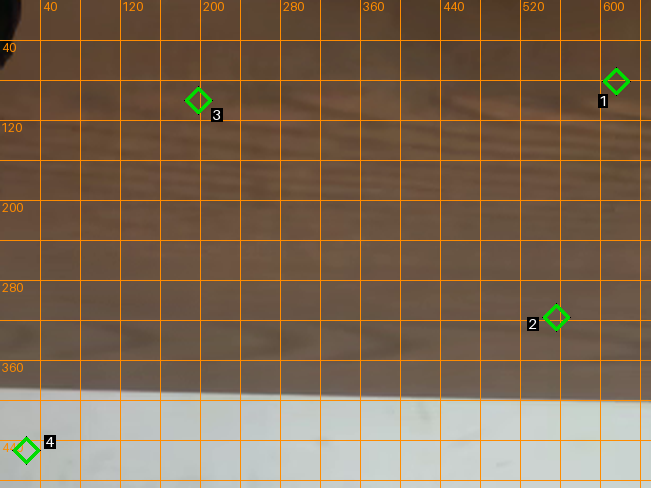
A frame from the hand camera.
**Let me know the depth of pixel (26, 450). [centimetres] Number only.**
58.7

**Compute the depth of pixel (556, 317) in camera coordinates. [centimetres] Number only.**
48.5

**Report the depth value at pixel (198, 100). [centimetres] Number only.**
33.0

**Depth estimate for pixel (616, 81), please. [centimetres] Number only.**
31.1

